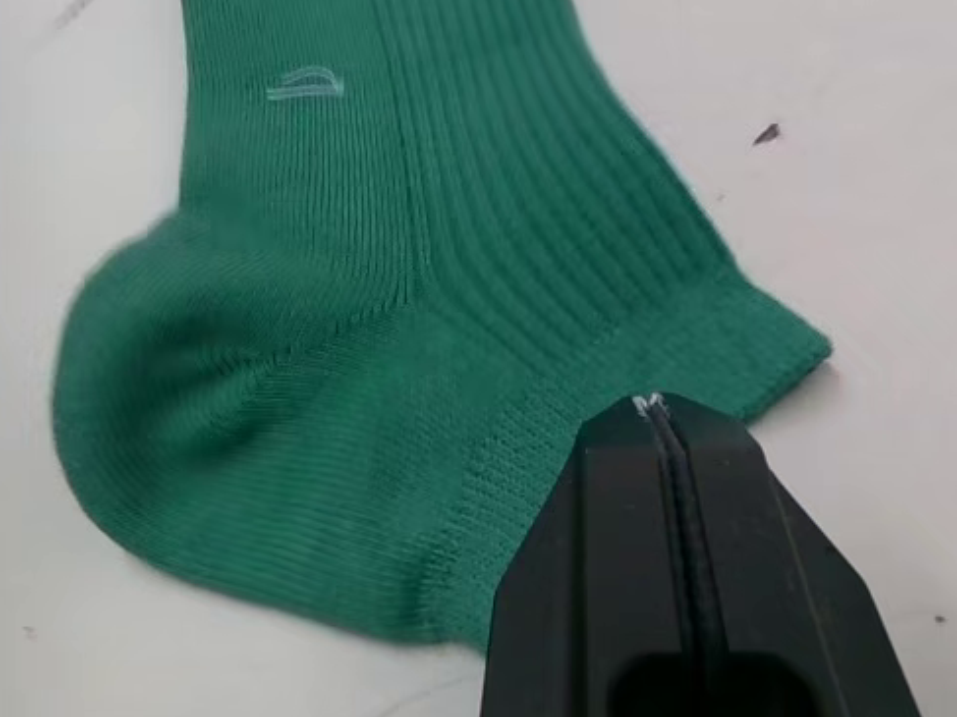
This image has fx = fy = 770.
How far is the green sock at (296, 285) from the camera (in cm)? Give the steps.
Physical span ≈ 10.3 cm
Edge pixels: (58, 442), (605, 82)
Span in pixels = √((605 − 58)² + (442 − 82)²) = 655 px
Depth = focal length × physical span / span in pixels = 770 × 10.3 / 655 = 12.1 cm
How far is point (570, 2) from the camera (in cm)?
15.7
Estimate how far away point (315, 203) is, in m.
0.129
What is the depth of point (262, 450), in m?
0.110
